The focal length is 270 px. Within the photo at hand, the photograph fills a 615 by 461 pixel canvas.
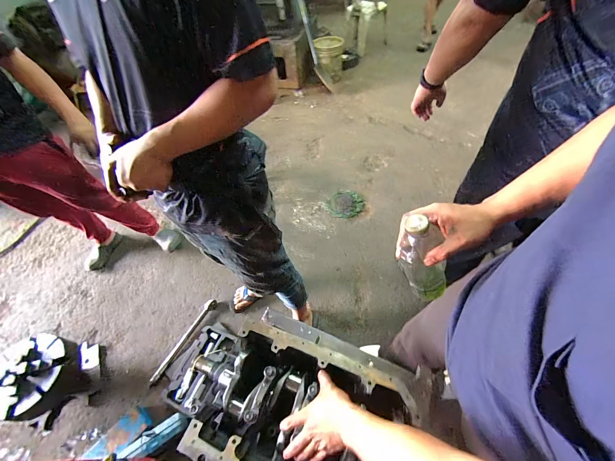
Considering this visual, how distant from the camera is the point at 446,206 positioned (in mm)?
398

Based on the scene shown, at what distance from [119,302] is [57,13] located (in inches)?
53.87

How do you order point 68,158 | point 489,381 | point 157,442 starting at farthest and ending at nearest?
point 68,158, point 157,442, point 489,381

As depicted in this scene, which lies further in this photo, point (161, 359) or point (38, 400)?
point (161, 359)

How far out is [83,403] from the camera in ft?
3.855

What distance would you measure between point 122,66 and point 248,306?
1135mm

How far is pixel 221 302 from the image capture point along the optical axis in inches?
54.61

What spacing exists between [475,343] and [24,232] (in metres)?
2.459

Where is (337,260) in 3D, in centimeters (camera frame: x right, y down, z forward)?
(16.9, 16.9, 151.8)

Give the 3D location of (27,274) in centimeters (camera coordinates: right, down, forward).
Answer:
(-166.6, 26.0, 162.5)

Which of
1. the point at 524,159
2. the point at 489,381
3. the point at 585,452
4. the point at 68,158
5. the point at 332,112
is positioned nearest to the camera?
the point at 585,452

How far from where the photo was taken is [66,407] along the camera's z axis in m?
1.175

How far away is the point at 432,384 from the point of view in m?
0.564

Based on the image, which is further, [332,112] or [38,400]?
[332,112]

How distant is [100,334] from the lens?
54.20 inches

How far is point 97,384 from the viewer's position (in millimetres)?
1231

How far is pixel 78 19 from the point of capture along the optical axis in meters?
0.483

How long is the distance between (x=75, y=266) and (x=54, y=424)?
0.862m

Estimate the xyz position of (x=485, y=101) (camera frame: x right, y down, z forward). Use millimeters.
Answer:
(1429, -1037, 2200)

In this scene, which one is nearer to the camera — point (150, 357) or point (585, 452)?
point (585, 452)

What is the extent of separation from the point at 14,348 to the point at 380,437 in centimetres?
149.0

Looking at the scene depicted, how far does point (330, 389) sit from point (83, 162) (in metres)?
1.253

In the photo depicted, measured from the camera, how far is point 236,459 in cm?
52.8
